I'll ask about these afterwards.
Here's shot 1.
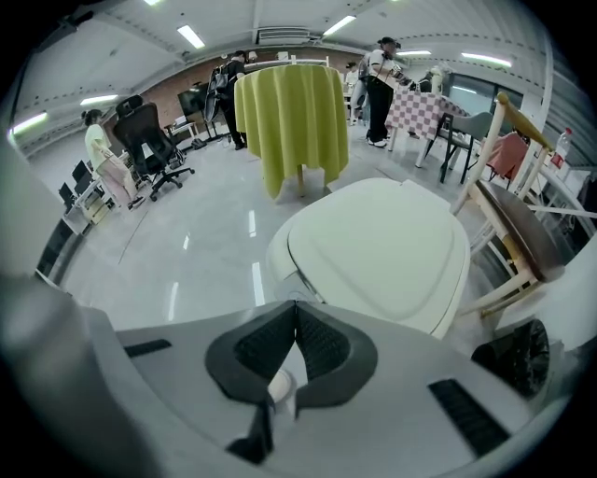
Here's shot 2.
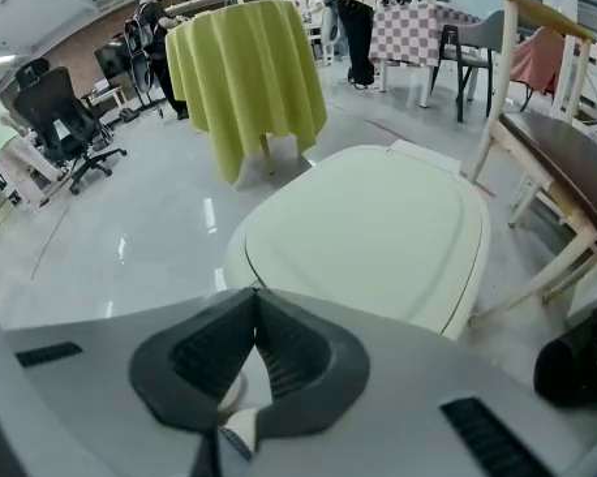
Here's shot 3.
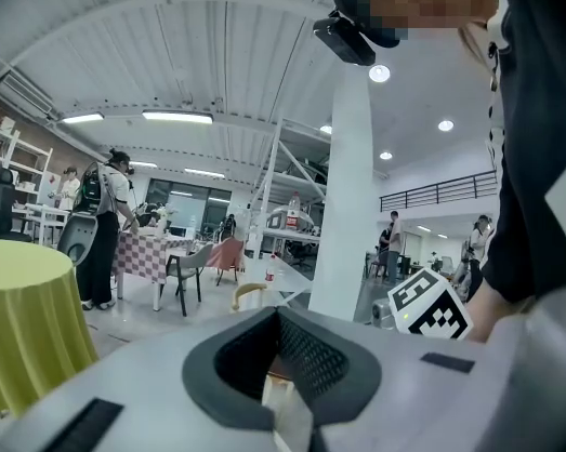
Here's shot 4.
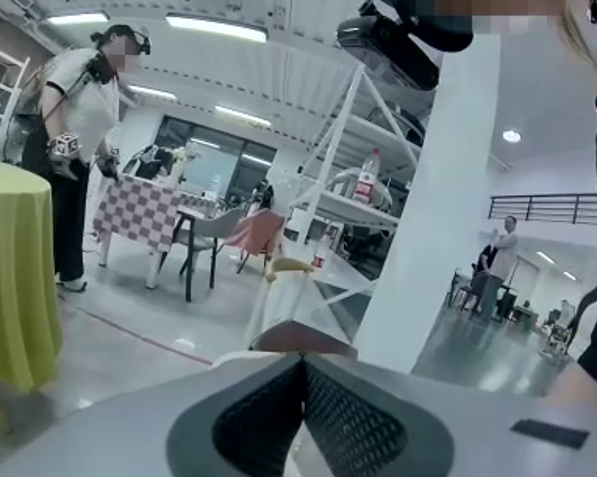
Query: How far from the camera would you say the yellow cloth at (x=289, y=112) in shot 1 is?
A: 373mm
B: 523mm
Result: B: 523mm
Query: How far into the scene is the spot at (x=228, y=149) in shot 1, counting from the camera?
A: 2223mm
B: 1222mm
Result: A: 2223mm
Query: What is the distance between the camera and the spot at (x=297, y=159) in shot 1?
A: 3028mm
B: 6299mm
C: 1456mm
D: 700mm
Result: D: 700mm
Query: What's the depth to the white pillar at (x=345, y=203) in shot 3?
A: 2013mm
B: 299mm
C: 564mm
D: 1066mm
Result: D: 1066mm
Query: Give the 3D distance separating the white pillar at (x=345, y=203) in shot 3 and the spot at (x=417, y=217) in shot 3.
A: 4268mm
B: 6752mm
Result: B: 6752mm
